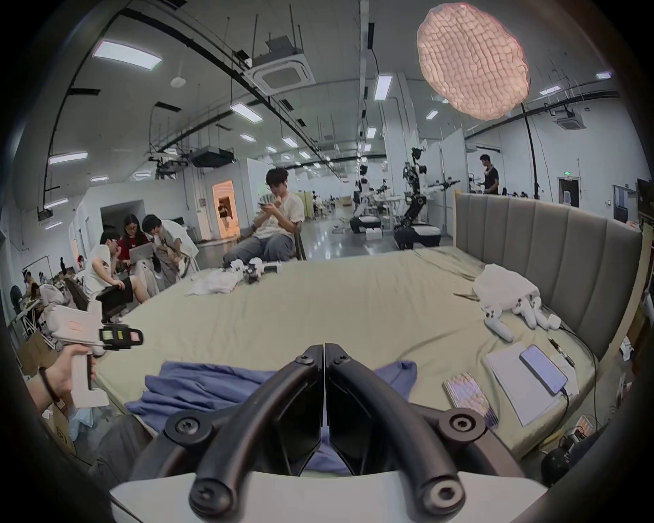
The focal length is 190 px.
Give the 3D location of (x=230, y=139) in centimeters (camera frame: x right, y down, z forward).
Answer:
(-385.4, -486.0, 605.6)

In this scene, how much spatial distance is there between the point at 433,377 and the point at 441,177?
11.894 ft

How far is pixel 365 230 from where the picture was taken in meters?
4.051

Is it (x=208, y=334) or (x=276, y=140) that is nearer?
(x=208, y=334)

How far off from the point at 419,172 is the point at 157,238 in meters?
3.449

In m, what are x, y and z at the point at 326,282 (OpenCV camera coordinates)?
(-0.005, 0.093, 0.888)

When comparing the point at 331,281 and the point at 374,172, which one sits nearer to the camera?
the point at 331,281

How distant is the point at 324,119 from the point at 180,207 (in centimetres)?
687.5

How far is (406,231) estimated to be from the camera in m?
2.564

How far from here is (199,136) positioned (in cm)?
533.4

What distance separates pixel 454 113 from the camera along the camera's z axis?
5.184 meters

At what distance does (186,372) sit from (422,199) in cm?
299.5

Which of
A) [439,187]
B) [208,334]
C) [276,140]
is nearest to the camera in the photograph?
[208,334]

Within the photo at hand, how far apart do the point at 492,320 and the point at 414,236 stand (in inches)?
90.35

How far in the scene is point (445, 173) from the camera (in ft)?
9.041

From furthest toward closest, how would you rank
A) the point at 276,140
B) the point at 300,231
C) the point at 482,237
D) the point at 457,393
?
1. the point at 276,140
2. the point at 300,231
3. the point at 482,237
4. the point at 457,393

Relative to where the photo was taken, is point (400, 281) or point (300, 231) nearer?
point (400, 281)

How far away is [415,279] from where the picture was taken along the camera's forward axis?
0.781 meters

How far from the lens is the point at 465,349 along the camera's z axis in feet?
1.214

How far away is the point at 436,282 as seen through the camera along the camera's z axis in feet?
2.369

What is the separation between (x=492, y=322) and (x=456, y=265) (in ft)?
1.570

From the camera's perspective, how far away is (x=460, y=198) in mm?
947

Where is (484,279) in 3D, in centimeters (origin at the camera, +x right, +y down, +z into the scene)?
(59.9, 6.6, 58.0)
